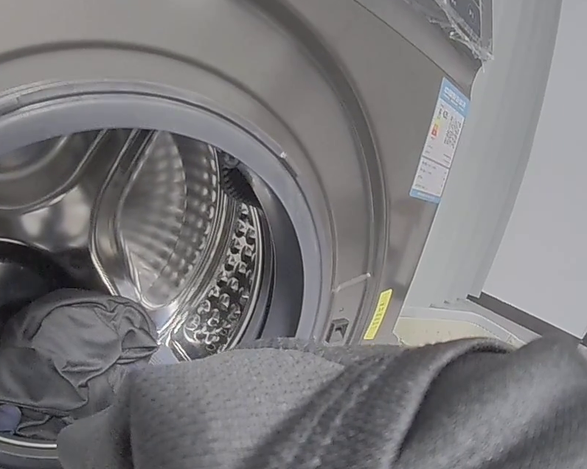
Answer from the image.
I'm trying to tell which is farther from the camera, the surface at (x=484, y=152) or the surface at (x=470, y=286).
surface at (x=470, y=286)
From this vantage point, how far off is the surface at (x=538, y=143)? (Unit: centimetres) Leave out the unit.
209.2
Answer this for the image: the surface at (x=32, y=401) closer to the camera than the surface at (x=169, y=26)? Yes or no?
no
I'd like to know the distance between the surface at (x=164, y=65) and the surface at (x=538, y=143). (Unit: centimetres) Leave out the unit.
251.6
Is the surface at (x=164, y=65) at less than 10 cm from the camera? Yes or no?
no
